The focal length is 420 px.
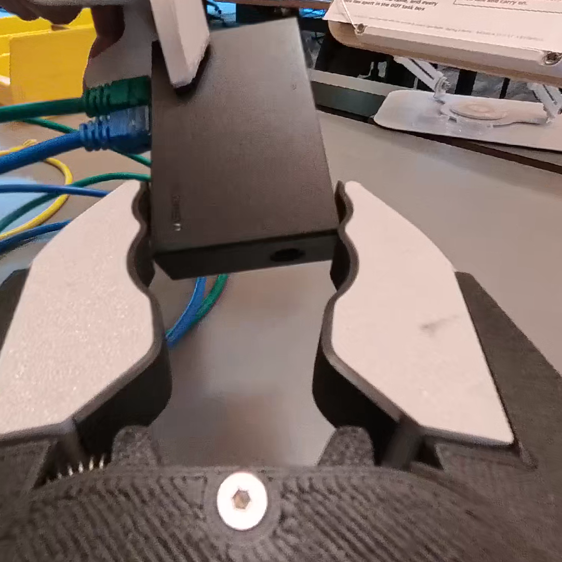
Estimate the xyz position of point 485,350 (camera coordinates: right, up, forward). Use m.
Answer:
(0.035, -0.011, 0.080)

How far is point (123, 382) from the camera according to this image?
0.069 m

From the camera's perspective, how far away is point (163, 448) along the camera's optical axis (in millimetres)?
188

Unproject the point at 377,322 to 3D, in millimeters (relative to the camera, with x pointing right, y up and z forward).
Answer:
(17, -7, 83)

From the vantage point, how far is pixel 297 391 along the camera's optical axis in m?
0.213

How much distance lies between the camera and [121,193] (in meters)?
0.110

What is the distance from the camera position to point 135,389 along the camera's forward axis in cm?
7.2

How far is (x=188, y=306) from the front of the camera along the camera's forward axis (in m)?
0.242

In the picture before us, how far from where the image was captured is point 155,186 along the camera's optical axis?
0.380 ft

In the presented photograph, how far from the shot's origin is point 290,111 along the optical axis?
0.399 ft

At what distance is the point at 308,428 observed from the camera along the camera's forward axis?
20.0 centimetres

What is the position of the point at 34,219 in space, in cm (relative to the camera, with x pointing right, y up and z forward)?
(-19.2, 4.8, 30.2)
